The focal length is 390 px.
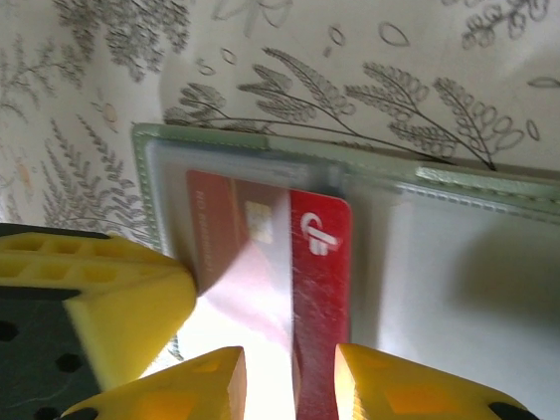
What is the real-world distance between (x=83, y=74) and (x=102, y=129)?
23mm

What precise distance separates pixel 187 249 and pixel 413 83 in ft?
0.291

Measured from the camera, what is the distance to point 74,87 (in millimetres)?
167

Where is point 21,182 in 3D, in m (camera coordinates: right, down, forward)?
(-0.166, -0.018, 0.250)

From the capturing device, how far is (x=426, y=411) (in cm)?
6.7

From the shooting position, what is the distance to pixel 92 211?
7.73 inches

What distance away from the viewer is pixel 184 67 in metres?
0.120

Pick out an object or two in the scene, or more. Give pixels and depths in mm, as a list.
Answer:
- red credit card (318, 306): 102 mm

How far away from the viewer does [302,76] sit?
0.311ft

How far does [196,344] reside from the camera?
156 mm

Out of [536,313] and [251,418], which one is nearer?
[536,313]

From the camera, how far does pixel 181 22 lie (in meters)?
0.115

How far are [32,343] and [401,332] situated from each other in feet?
0.305

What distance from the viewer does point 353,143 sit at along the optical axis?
0.302 ft

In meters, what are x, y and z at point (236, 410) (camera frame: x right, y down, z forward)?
(-0.009, 0.041, 0.079)

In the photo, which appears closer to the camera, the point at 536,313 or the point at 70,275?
the point at 536,313

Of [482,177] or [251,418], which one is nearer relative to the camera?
[482,177]
